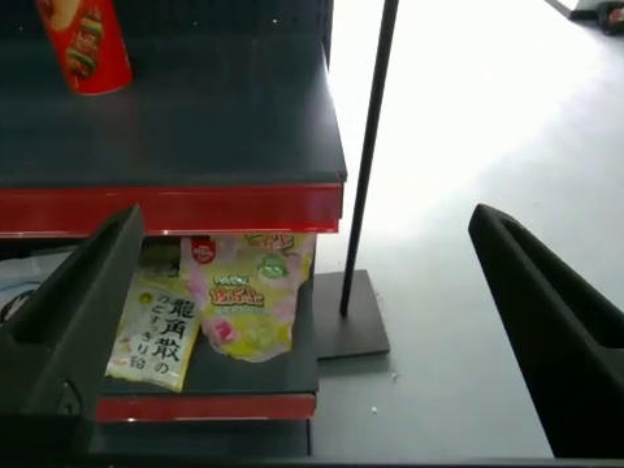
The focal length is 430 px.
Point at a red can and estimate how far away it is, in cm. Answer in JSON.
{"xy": [90, 38], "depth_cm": 39.8}
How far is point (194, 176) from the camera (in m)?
0.335
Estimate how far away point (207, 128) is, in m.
0.388
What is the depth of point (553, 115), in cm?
194.9
